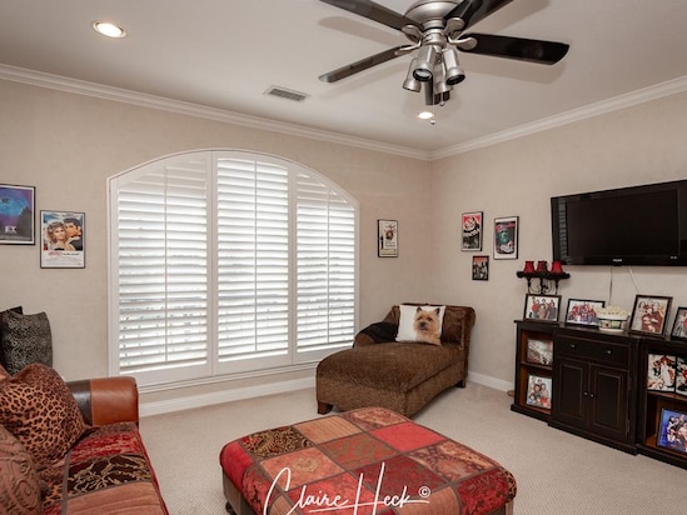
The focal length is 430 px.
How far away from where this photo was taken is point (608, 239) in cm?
348

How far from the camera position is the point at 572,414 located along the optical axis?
331 centimetres

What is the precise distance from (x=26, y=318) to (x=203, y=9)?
2278mm

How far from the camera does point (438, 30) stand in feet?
5.88

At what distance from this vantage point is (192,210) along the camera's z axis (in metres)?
3.83

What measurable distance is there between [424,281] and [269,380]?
2.25 metres

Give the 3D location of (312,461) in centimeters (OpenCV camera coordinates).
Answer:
(-14, 91, 190)

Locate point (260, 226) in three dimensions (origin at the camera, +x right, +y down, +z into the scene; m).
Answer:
(-0.79, -0.29, 4.16)

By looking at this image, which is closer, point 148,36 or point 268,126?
point 148,36

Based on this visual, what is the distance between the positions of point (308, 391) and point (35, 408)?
9.16ft

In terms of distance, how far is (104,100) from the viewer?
3512 millimetres

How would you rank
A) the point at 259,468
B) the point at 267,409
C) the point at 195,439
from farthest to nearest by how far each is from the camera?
1. the point at 267,409
2. the point at 195,439
3. the point at 259,468

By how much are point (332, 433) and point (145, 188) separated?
261 cm

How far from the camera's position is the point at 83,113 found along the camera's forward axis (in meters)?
3.43

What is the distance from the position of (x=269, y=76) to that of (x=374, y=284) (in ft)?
8.37

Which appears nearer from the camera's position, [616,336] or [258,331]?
[616,336]

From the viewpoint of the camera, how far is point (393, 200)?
201 inches

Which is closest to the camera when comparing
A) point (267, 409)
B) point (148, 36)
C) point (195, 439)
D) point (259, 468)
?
point (259, 468)

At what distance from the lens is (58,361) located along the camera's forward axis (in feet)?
10.9

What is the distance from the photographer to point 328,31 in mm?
2568

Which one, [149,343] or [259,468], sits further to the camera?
[149,343]

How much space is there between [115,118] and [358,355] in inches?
110

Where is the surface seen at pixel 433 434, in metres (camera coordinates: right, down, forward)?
(0.47, 0.93, 2.22)
